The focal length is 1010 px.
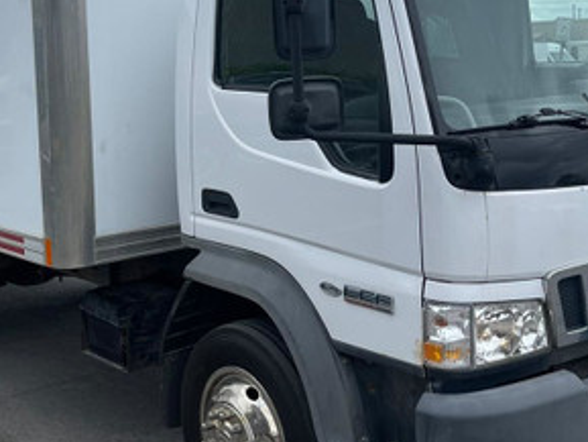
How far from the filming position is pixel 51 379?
20.1ft

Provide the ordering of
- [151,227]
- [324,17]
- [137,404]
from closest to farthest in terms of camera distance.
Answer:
[324,17], [151,227], [137,404]

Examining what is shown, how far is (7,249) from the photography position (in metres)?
4.71

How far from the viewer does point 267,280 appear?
3.75 meters

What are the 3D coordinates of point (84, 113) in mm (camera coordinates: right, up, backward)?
(-880, 452, -4180)

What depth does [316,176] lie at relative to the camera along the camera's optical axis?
3.53 m

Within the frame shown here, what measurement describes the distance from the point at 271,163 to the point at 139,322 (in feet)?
4.14

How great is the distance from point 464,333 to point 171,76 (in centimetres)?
197

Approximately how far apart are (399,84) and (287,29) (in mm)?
408

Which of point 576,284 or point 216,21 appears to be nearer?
point 576,284

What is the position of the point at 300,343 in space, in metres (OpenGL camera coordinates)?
(0.02, -0.42, -3.55)

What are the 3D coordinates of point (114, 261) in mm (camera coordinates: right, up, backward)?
(-786, -175, -4437)

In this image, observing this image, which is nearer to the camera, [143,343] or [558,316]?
[558,316]

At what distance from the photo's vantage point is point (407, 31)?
319 cm

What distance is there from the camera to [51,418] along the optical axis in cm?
549

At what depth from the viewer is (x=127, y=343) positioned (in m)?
4.56

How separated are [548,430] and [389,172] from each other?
92cm

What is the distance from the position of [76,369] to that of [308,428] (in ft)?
10.1

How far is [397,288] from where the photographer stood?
10.6 feet

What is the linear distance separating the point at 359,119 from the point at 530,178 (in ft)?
1.99

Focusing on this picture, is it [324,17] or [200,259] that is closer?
[324,17]

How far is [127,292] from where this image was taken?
15.6 ft

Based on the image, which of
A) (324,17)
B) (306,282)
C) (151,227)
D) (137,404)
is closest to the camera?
(324,17)
